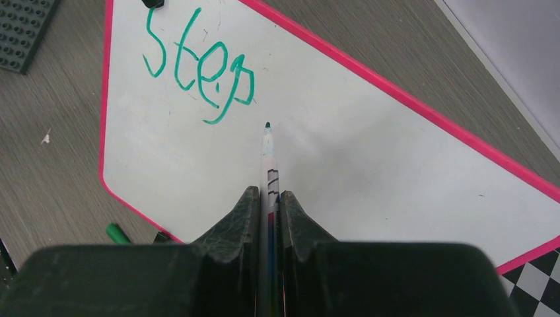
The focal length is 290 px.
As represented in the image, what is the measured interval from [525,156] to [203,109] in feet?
1.573

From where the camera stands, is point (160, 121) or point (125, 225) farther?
point (125, 225)

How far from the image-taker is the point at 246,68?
201 mm

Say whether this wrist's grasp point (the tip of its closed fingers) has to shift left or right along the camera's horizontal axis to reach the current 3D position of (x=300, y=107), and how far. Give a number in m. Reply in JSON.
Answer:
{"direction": "right", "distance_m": 0.020}

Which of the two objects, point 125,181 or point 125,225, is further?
point 125,225

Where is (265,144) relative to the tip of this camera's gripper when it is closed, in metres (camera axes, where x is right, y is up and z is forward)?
(-0.004, 0.029, 0.029)

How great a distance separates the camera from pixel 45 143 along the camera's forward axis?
0.370 m

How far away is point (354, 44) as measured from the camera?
43.7cm

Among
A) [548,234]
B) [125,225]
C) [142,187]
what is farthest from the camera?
[125,225]

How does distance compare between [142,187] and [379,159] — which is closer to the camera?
[379,159]

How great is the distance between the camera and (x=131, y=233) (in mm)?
359

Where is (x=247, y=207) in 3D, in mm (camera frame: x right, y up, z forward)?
(-12, -18, 116)

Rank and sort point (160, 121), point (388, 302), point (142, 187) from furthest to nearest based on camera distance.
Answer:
point (142, 187), point (160, 121), point (388, 302)

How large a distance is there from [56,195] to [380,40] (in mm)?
505

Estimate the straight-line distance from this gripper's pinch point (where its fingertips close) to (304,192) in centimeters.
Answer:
10.0

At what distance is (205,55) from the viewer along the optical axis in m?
0.206

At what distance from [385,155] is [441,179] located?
42mm

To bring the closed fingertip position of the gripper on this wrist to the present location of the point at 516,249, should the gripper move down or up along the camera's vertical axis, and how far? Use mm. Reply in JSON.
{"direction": "down", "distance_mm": 45}

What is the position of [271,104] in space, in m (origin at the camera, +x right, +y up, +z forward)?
(-0.004, 0.042, 0.211)

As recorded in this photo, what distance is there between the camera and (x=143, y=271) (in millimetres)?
32

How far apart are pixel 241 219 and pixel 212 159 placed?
0.532ft

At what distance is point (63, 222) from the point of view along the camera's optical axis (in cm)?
35.4

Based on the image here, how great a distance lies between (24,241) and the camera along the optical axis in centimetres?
34.7

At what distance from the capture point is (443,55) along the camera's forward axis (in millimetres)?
447

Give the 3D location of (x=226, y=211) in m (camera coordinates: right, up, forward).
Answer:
(-0.049, -0.048, 0.278)

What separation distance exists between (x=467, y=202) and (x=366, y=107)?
0.100 meters
